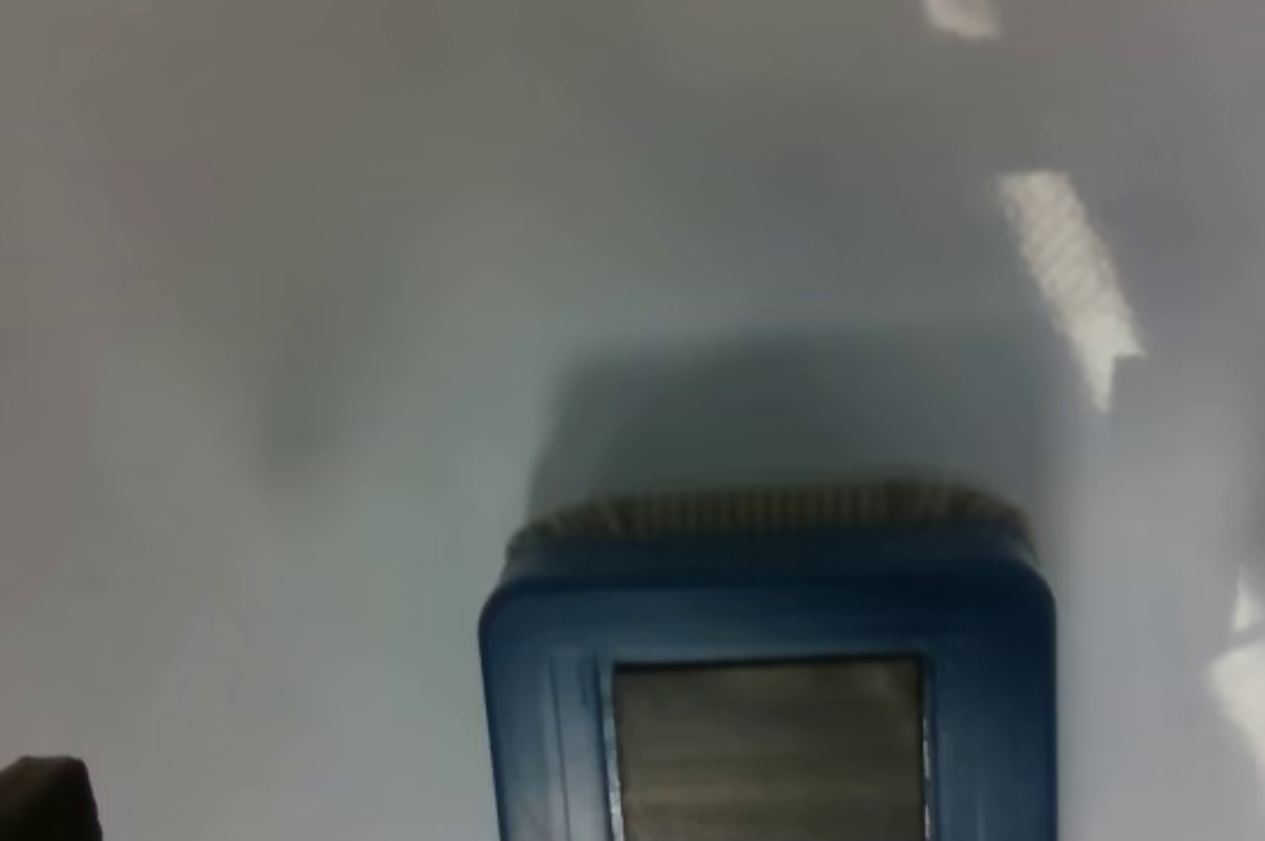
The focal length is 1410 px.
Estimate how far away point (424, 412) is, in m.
0.159
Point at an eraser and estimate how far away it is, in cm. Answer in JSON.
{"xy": [775, 784], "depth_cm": 14.0}
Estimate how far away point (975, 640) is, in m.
0.135
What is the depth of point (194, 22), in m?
0.150
